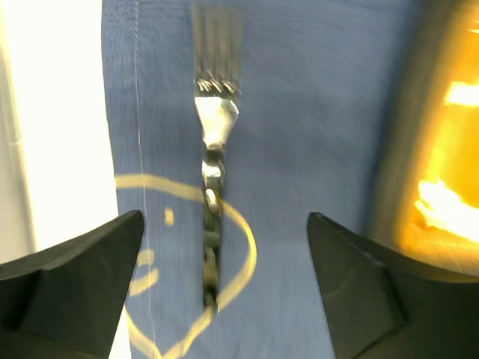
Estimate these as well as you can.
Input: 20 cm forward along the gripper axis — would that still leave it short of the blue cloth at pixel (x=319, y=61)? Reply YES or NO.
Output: NO
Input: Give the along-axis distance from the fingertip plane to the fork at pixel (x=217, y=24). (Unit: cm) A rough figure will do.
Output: 10 cm
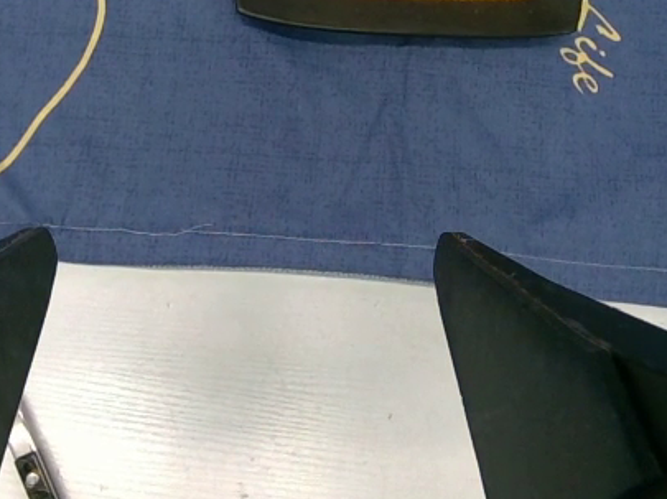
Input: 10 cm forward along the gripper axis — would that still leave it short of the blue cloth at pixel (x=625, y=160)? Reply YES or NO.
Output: YES
